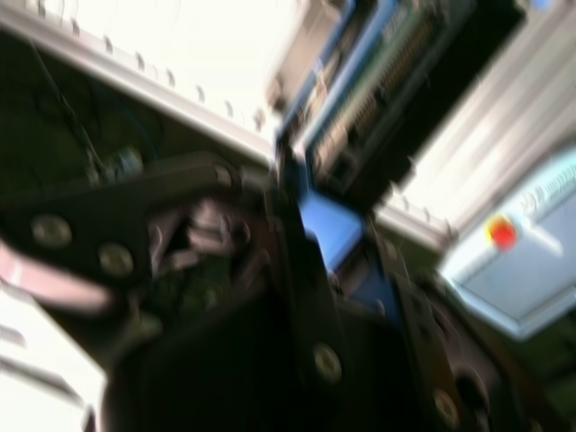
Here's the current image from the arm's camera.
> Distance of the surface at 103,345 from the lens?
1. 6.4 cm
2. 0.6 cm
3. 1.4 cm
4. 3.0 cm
1.
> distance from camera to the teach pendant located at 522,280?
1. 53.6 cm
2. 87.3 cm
1.
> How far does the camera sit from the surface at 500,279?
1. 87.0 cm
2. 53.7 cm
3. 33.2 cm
2.
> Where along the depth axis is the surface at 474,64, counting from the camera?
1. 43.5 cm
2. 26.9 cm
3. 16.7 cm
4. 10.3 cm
4.
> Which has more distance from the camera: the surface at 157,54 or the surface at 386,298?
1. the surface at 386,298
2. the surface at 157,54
2.
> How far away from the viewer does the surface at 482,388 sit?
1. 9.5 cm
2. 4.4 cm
1.
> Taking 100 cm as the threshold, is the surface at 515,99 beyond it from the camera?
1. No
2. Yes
1.
